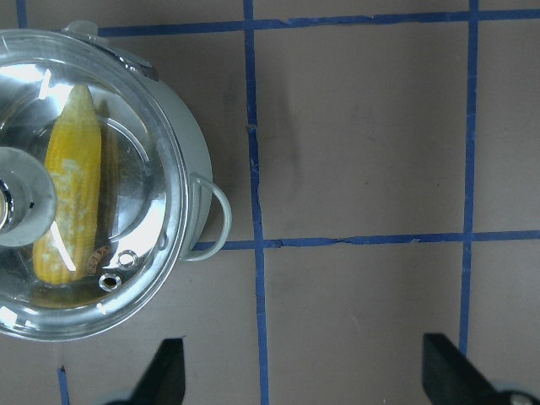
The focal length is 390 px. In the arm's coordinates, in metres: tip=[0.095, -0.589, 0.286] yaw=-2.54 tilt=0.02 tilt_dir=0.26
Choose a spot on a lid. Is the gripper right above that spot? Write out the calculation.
Lid: at (94, 185)
Spot straight below the gripper: (288, 232)
Offset right in the image: about -0.177 m
Offset up in the image: about 0.060 m
Image right, in the arm's axes = (cos(yaw), sin(yaw)) = (cos(-2.54), sin(-2.54)) = (-0.824, -0.566)
Image up, in the arm's axes = (-sin(yaw), cos(yaw)) = (0.566, -0.824)
Move = offset right * image right + offset up * image up = -0.177 * (-0.824, -0.566) + 0.060 * (0.566, -0.824) = (0.180, 0.051) m
Goal = tip + move = (0.095, -0.589) + (0.180, 0.051) = (0.275, -0.538) m
Distance to move = sqrt(0.180^2 + 0.051^2) = 0.187 m
Lined up (within 0.02 m)? 0.187 >= 0.02, so no
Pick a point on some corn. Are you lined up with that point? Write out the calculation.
Corn: at (61, 255)
Spot straight below the gripper: (288, 232)
Offset right in the image: about -0.199 m
Offset up in the image: about 0.000 m
Image right, in the arm's axes = (cos(yaw), sin(yaw)) = (cos(-2.54), sin(-2.54)) = (-0.824, -0.566)
Image up, in the arm's axes = (-sin(yaw), cos(yaw)) = (0.566, -0.824)
Move = offset right * image right + offset up * image up = -0.199 * (-0.824, -0.566) + 0.000 * (0.566, -0.824) = (0.164, 0.113) m
Goal = tip + move = (0.095, -0.589) + (0.164, 0.113) = (0.259, -0.476) m
Distance to move = sqrt(0.164^2 + 0.113^2) = 0.199 m
Lined up (within 0.02 m)? 0.199 >= 0.02, so no
